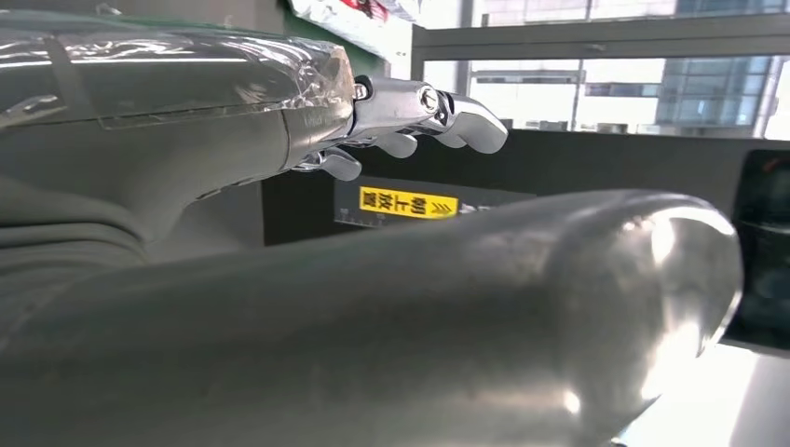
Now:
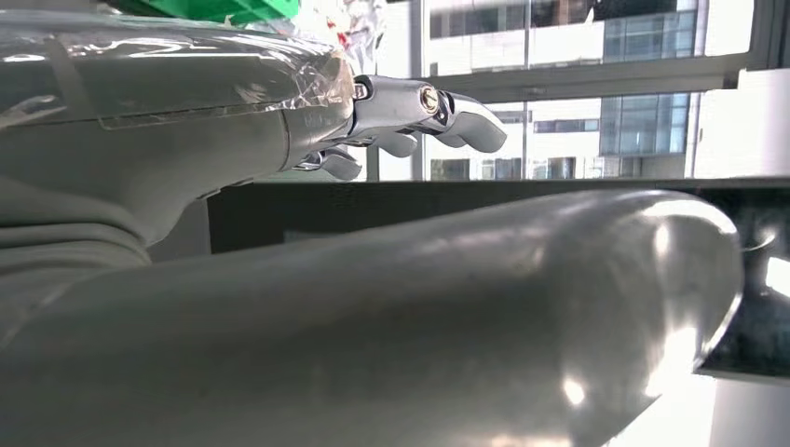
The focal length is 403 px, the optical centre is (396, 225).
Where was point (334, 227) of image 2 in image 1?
[387, 172]
